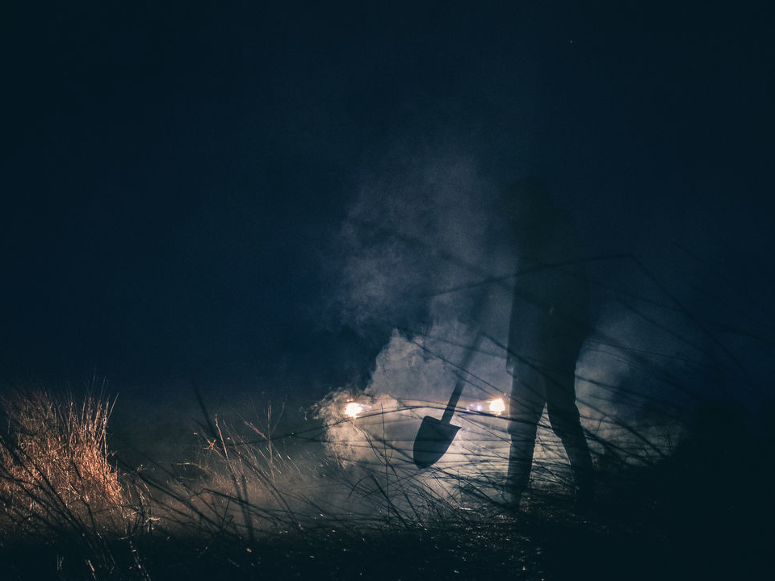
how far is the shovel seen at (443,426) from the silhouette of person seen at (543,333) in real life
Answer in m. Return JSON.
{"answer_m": 0.73}

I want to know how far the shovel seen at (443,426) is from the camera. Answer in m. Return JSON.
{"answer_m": 2.36}

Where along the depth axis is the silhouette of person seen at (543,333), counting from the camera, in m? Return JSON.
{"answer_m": 2.43}

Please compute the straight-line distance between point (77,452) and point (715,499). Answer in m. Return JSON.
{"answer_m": 2.82}

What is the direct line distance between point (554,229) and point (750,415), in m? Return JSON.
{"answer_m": 1.61}

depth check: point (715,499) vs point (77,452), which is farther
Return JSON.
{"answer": "point (77,452)"}

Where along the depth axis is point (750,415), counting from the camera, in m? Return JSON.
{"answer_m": 1.15}

